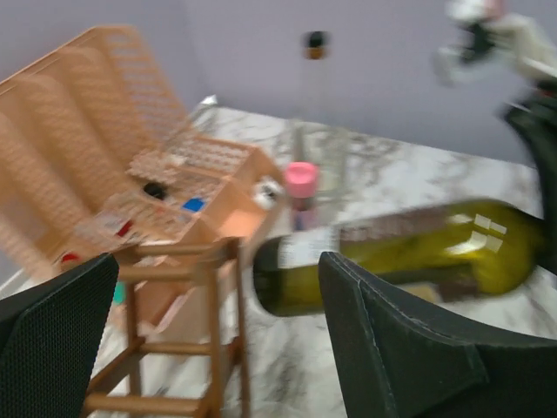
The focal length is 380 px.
In this image, is the rack @ 224,246 less than 36 centimeters from the tips of the fingers?
Yes.
Is the bottle @ 455,252 positioned to the left or right of the gripper in this frame?
right
How much farther forward along the gripper's pointing direction is the bottle @ 455,252 than the fingertips? [centimetres]
6.2
